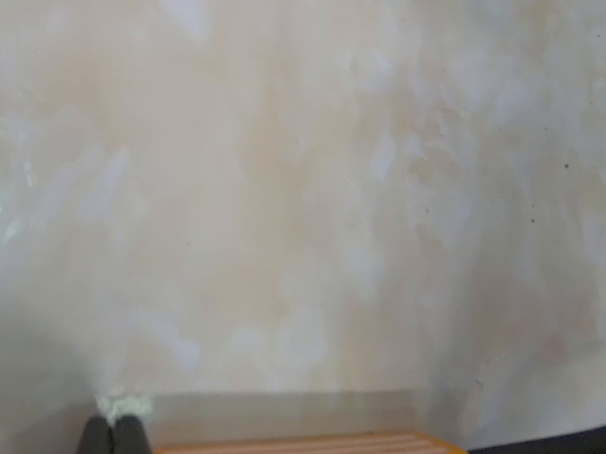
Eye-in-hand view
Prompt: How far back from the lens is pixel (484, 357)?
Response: 7.5 inches.

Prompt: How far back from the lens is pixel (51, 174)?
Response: 3.5 inches.

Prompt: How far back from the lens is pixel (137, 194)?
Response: 4.0 inches.

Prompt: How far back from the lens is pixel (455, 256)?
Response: 7.1 inches.

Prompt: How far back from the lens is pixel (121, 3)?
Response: 3.9 inches.

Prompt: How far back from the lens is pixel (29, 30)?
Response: 3.3 inches.

